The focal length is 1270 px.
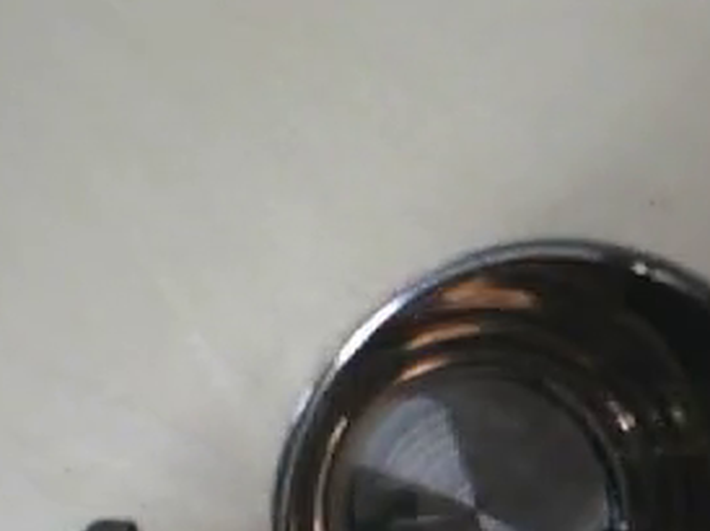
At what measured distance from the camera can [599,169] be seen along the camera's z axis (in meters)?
0.231

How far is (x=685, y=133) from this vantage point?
23.3cm

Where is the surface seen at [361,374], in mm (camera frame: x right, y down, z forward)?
(1, 19, 221)

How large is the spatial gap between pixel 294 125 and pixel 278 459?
60 mm

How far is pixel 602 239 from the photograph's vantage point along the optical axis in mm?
230

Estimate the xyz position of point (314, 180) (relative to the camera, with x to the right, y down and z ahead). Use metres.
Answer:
(-0.007, -0.015, 0.229)

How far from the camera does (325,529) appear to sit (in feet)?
0.713

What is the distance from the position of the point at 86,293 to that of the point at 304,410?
0.144 ft

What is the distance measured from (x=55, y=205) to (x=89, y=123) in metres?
0.016

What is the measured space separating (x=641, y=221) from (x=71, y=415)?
4.21 inches

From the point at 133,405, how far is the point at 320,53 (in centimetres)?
7.1

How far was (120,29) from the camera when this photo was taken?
23.0 centimetres

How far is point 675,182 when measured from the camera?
0.232 m

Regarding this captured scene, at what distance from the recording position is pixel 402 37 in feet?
0.763

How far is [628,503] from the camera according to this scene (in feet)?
0.705

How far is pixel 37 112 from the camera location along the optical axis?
0.228 m

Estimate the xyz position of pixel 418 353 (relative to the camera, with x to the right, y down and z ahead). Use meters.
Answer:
(0.011, 0.015, 0.221)
